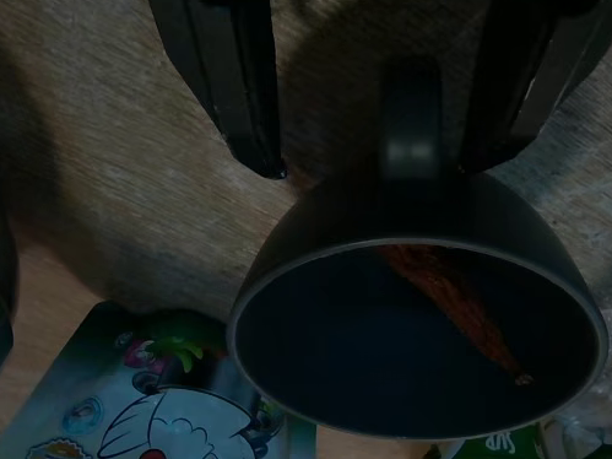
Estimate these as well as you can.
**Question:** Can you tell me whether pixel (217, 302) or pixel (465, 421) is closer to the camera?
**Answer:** pixel (465, 421)

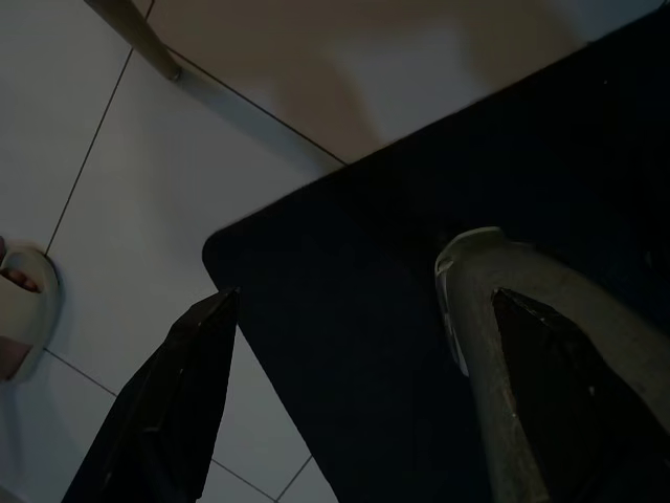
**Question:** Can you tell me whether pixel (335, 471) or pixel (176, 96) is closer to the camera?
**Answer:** pixel (176, 96)

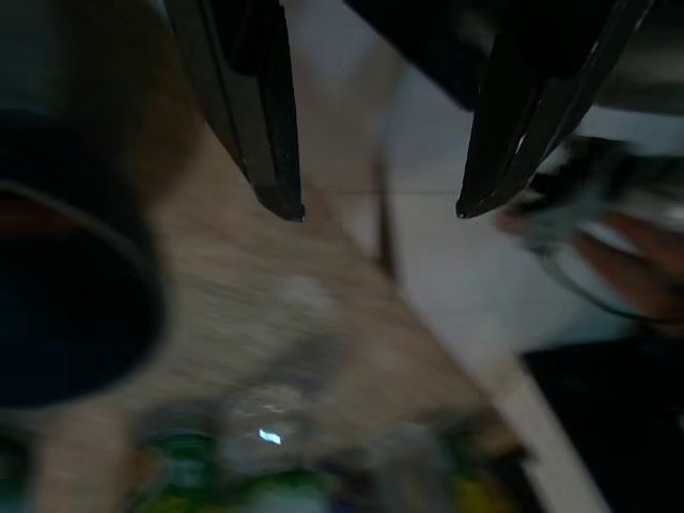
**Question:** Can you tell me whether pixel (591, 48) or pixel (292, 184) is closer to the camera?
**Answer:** pixel (591, 48)

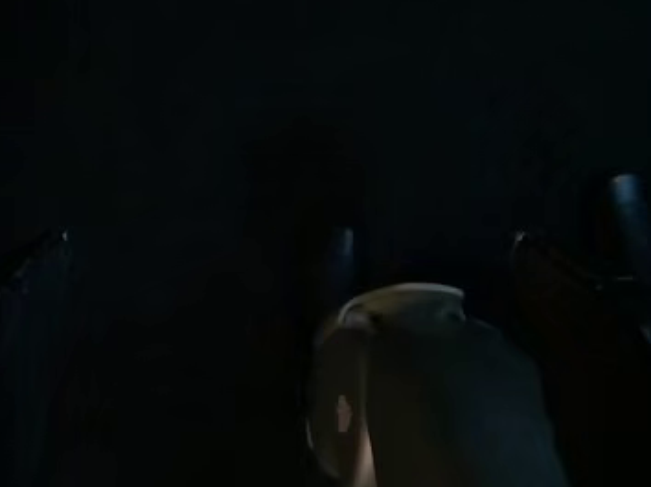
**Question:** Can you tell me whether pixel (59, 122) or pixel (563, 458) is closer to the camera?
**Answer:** pixel (563, 458)

